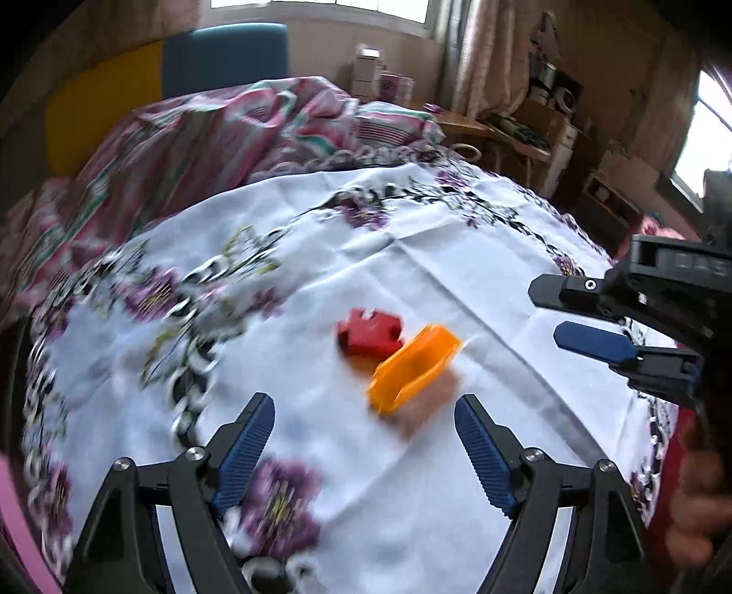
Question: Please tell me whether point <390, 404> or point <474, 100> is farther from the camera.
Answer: point <474, 100>

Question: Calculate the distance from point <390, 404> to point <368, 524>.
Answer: 74 mm

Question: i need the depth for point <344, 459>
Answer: 148 mm

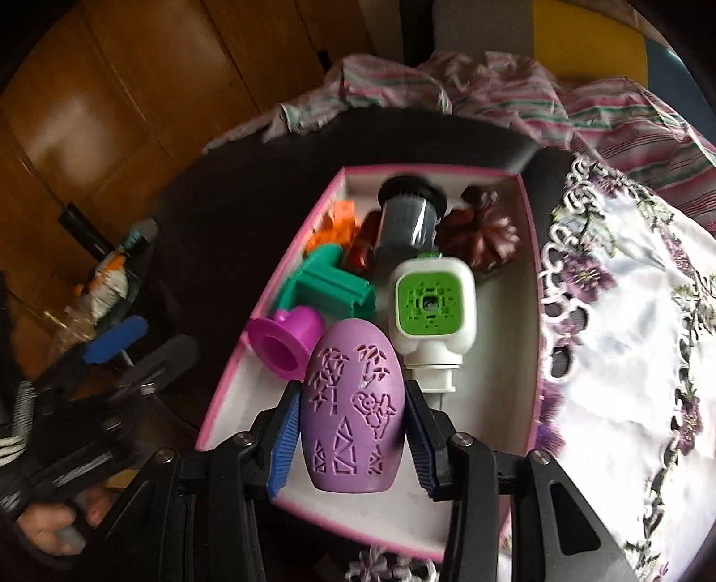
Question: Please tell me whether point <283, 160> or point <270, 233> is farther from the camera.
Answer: point <283, 160>

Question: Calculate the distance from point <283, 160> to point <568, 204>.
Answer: 433 mm

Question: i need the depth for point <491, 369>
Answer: 157 mm

